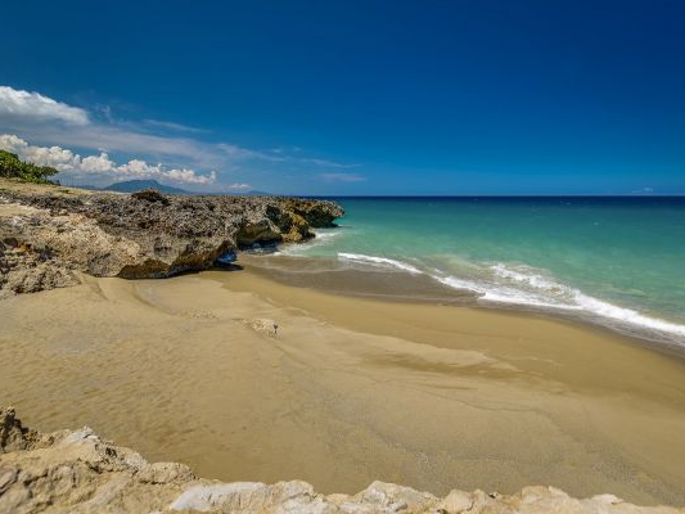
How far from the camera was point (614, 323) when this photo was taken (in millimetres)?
11889

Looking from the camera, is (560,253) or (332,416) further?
(560,253)

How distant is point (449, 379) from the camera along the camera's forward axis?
756 centimetres

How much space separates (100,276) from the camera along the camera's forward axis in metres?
12.7

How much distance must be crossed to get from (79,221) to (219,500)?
15.0m

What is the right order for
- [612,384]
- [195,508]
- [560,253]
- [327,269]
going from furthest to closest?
[560,253]
[327,269]
[612,384]
[195,508]

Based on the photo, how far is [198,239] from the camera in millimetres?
15860

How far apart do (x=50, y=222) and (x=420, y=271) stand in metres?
15.9

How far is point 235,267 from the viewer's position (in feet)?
59.6

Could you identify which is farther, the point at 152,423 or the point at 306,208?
the point at 306,208

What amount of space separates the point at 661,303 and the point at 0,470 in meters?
17.6

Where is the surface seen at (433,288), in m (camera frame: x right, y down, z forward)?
(3.75, 1.31, 15.67)

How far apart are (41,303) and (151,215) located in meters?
9.17

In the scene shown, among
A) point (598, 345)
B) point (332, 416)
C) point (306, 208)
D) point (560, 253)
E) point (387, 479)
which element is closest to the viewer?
point (387, 479)

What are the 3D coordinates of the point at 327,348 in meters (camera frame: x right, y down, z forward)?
(-0.37, 2.14, 8.71)

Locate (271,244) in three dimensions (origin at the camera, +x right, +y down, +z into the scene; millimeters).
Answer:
(-5271, -897, 27652)

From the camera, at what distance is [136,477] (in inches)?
121

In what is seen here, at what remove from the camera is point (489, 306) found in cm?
1314

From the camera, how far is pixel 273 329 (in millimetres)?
9153

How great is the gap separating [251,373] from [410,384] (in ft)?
9.81

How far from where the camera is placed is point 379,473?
15.8 ft

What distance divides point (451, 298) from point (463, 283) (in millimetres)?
2777
